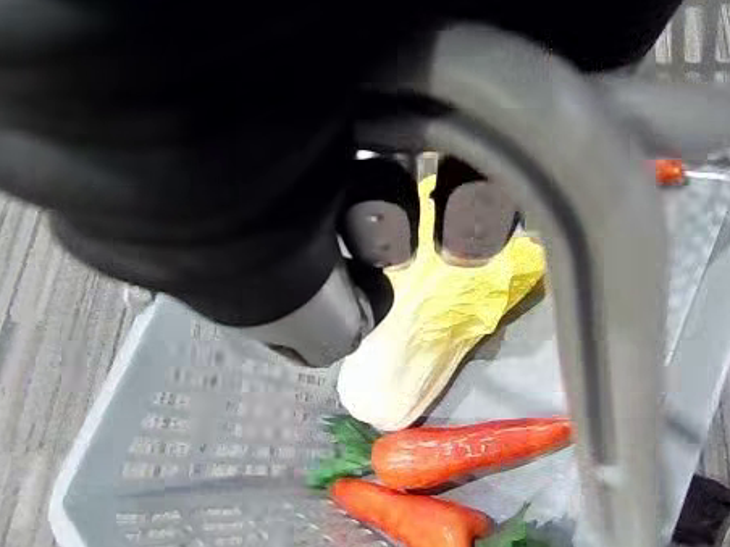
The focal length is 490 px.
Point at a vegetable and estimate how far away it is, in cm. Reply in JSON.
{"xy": [420, 457], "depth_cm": 33.1}
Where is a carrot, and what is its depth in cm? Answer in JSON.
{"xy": [438, 530], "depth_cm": 30.8}
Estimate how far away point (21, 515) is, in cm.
74.8
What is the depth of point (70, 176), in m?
0.06
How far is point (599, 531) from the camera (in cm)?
10.5
